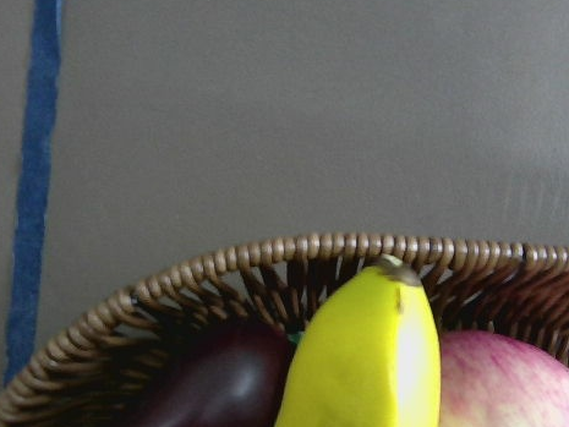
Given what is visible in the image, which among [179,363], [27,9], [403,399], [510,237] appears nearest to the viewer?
[403,399]

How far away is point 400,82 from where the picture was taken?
7.55 inches

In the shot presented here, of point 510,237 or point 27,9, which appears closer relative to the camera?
point 27,9

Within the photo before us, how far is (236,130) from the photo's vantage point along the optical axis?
0.626 feet

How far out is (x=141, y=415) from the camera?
0.495 feet

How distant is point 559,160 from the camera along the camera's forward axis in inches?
7.89

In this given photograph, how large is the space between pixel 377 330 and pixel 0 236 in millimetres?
134

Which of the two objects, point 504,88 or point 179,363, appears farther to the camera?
point 504,88

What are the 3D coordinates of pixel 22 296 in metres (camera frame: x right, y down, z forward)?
(-0.090, 0.029, 0.195)

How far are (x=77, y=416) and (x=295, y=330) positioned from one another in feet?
0.24

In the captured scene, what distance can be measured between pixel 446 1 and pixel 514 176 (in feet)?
0.21

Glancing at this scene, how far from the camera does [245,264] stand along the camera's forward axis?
0.15 metres

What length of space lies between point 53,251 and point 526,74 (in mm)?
173

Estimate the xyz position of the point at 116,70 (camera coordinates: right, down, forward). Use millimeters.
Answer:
(-54, -46, 185)

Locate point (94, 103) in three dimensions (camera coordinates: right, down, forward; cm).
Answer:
(-6.1, -3.6, 18.6)

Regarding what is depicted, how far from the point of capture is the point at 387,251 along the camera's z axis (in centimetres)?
15.2

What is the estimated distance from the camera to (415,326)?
0.13m

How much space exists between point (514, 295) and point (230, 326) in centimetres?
9.0

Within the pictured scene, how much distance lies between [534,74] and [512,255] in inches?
2.96

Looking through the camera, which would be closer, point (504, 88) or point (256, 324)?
point (256, 324)

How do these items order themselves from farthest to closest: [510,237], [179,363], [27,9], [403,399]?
[510,237]
[27,9]
[179,363]
[403,399]

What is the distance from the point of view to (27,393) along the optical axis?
15.4cm

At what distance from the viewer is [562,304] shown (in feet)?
0.60
